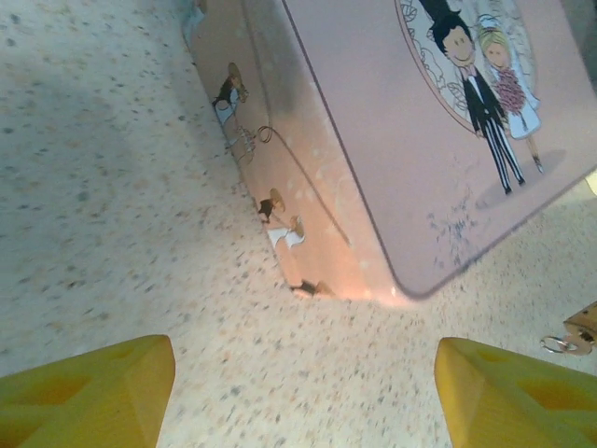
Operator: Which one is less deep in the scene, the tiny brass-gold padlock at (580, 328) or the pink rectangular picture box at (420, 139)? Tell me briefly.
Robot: That would be the pink rectangular picture box.
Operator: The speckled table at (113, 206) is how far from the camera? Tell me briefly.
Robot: Approximately 16.8 cm.
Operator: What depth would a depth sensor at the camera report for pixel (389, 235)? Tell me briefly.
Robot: Roughly 13.5 cm.
